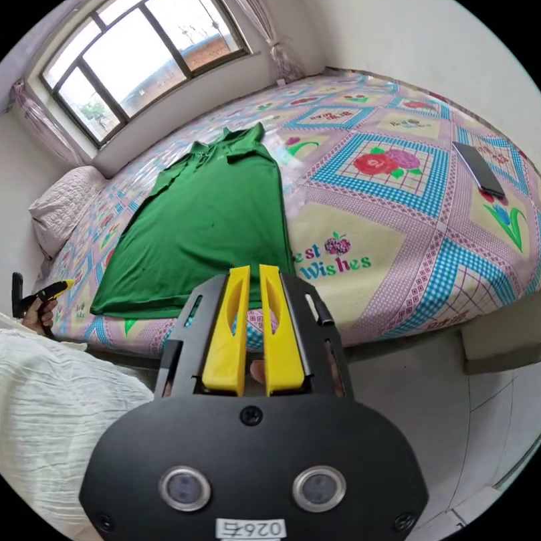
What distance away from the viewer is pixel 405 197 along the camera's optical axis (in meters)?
0.298

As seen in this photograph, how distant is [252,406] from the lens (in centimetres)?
4.7

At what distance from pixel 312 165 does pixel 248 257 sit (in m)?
0.298

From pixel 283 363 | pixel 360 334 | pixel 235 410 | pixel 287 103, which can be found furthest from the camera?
pixel 287 103

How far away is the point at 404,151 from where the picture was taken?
1.172 ft

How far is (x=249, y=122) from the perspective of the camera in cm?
80.6

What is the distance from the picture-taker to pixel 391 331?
250 millimetres

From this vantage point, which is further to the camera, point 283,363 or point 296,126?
point 296,126

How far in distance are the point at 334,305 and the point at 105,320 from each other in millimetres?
600

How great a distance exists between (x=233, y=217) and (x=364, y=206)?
27.7 cm

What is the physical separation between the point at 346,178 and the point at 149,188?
884 mm

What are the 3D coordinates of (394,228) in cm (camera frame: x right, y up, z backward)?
(21.7, 7.3, -28.4)

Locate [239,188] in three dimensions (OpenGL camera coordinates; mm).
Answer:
(-82, 218, -466)

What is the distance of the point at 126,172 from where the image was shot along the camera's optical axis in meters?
1.505

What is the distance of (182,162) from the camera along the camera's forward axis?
768 mm

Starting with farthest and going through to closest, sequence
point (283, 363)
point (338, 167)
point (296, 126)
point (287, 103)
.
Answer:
point (287, 103) > point (296, 126) > point (338, 167) > point (283, 363)

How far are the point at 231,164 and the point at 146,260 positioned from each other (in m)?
0.407

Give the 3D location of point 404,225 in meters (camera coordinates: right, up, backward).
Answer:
(0.238, 0.079, -0.279)

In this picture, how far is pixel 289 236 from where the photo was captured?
34.6 cm

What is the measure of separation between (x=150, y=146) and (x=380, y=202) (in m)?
2.677

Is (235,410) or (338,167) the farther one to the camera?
(338,167)

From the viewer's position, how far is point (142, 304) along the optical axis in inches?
14.74

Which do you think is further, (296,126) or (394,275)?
(296,126)
